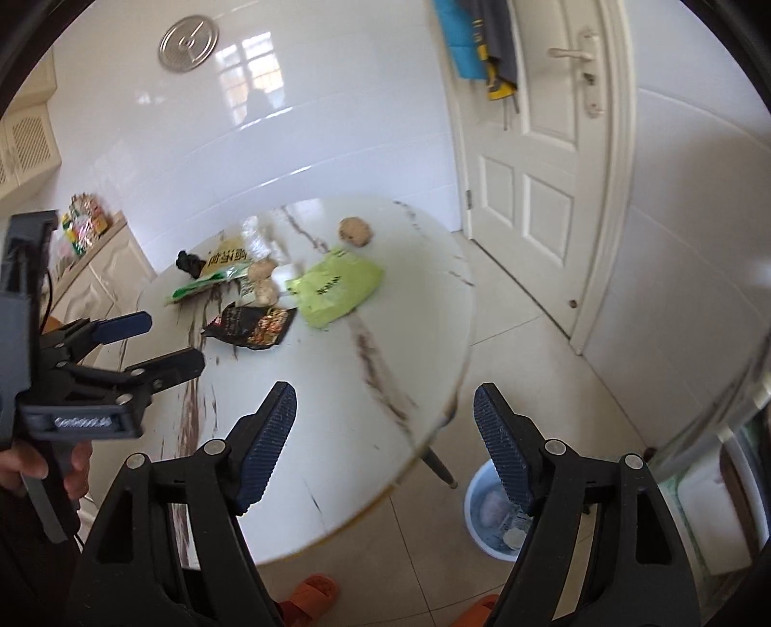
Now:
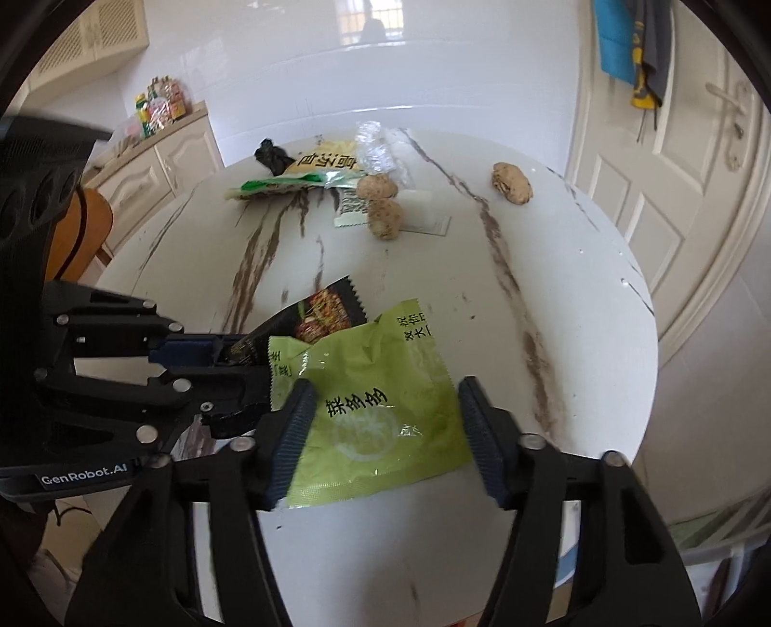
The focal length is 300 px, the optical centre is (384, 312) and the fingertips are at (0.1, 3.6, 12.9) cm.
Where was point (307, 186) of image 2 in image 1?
[217, 282]
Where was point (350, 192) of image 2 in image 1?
[245, 279]
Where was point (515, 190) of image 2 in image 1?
[355, 237]
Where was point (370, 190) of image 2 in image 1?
[256, 274]
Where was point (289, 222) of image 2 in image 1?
[211, 311]
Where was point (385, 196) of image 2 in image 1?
[265, 276]
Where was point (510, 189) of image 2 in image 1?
[351, 237]
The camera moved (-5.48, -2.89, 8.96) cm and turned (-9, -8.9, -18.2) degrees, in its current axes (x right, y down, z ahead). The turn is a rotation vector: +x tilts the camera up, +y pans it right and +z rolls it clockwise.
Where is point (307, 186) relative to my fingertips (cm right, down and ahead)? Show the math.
In image 1: (217, 282)
Lens distortion: too large to triangulate
Depth by eye ≈ 25.7 cm
Right of the camera ≈ -7.2 cm
Down from the camera ≈ -11.7 cm
Offset = (right, down, depth) - fingertips = (-7.2, -11.7, 25.7) - (0.1, 3.6, 12.9) = (-7.3, -15.3, 12.8) cm
Between the fingers? no
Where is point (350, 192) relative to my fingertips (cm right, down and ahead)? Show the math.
In image 1: (245, 279)
Lens distortion: too large to triangulate
Depth by eye ≈ 24.1 cm
Right of the camera ≈ -2.9 cm
Down from the camera ≈ -10.2 cm
Offset = (right, down, depth) - fingertips = (-2.9, -10.2, 24.1) - (0.1, 3.6, 12.9) = (-3.0, -13.8, 11.2) cm
Between the fingers? no
